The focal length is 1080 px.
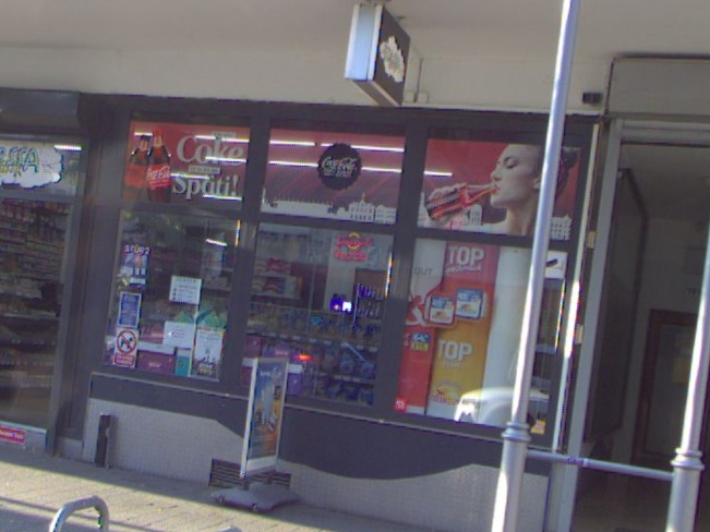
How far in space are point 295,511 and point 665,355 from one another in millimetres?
6866

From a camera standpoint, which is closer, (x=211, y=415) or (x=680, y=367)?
(x=211, y=415)

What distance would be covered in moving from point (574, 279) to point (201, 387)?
326cm

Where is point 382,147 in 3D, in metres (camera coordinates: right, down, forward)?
(0.20, -0.92, 8.99)

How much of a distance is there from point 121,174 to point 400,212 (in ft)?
8.73

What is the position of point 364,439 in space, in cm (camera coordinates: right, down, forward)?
(7, 138, 882)

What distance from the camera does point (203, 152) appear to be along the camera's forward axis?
9484 millimetres

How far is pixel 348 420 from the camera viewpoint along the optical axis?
29.2ft

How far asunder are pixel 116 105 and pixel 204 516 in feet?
12.6

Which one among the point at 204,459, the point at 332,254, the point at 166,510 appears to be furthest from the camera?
the point at 332,254

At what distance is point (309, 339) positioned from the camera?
405 inches

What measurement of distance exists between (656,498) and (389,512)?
20.2 ft

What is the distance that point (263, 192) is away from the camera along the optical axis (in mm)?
9274

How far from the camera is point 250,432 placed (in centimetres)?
836

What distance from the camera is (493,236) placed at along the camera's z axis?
869 cm

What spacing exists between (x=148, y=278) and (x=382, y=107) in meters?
2.71

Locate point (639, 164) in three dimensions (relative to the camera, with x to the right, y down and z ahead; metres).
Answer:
(2.54, -0.87, 10.15)

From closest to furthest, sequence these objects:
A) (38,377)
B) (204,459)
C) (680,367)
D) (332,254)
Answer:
(204,459) → (38,377) → (680,367) → (332,254)

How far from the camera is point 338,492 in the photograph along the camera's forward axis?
29.0 feet

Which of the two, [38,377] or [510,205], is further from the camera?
[38,377]

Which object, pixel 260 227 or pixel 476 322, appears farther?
pixel 260 227

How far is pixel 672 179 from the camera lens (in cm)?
1069

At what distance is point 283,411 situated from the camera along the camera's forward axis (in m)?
8.95
